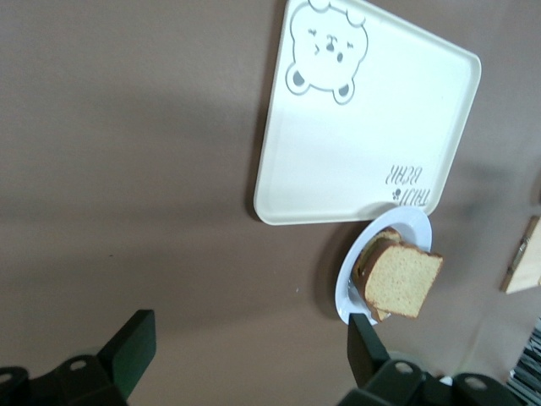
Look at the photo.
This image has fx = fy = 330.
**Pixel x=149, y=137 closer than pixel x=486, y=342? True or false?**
True.

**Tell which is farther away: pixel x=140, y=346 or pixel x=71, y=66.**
Pixel x=71, y=66.

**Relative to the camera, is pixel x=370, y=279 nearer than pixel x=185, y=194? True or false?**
False.

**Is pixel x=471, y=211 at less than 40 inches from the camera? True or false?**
True.

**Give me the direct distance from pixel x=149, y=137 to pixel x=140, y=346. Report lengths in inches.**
Approximately 8.7 inches.

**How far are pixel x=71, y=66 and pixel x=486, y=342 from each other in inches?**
Approximately 49.8 inches.

